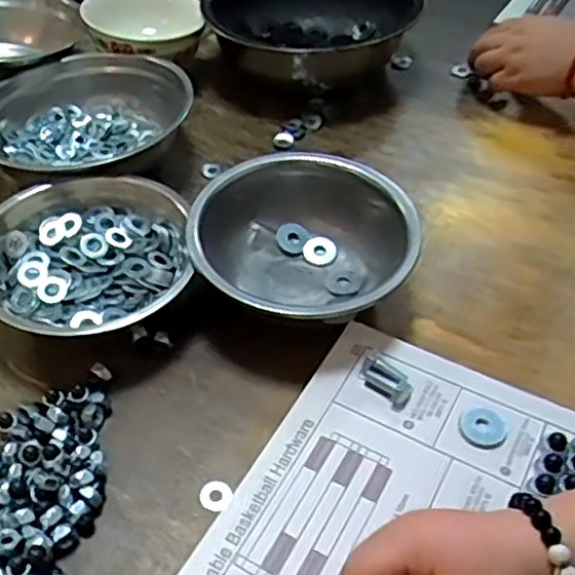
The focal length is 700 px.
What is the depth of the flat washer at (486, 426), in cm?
47.1
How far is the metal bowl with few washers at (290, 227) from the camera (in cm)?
56.1
